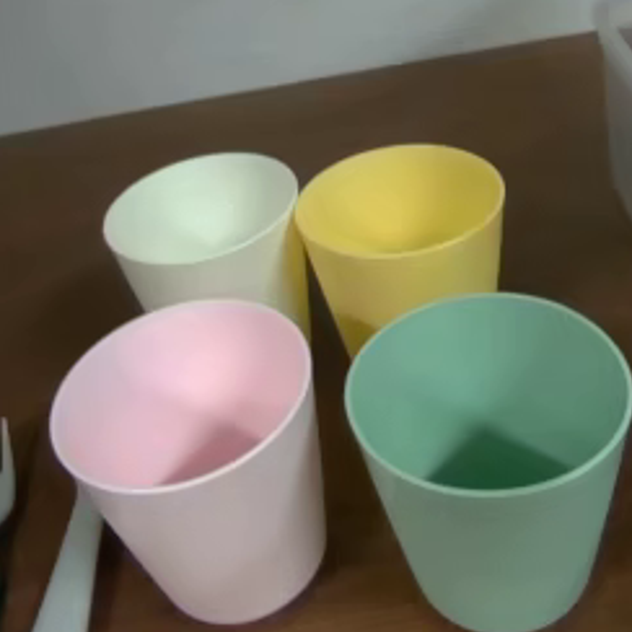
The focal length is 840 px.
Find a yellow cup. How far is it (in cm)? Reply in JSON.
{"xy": [405, 203], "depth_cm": 34.6}
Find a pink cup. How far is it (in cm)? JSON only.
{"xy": [185, 397], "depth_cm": 28.3}
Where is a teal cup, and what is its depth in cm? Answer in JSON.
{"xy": [490, 379], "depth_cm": 26.9}
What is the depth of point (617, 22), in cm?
39.3
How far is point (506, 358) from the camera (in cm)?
26.3
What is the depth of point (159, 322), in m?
0.267
